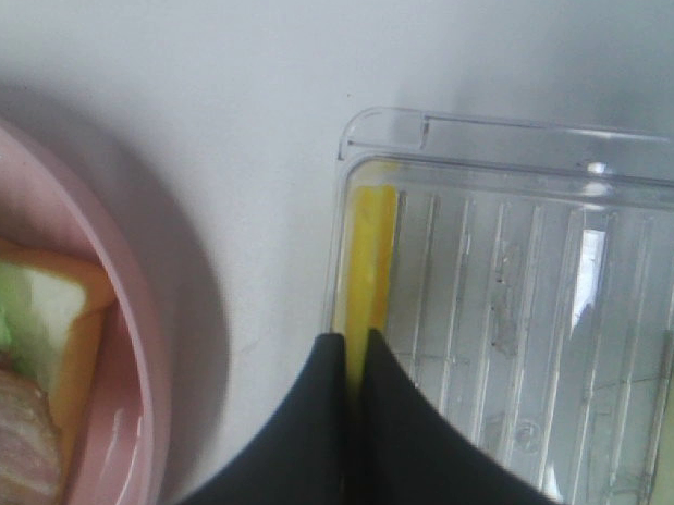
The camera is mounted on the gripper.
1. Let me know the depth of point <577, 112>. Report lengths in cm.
16.6 centimetres
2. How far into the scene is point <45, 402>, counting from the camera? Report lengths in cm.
16.4 centimetres
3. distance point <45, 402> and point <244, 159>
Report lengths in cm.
9.4 centimetres
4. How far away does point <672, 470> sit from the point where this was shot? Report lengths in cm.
17.6 centimetres
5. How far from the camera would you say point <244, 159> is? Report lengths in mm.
181 millimetres
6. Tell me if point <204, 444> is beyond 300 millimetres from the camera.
No
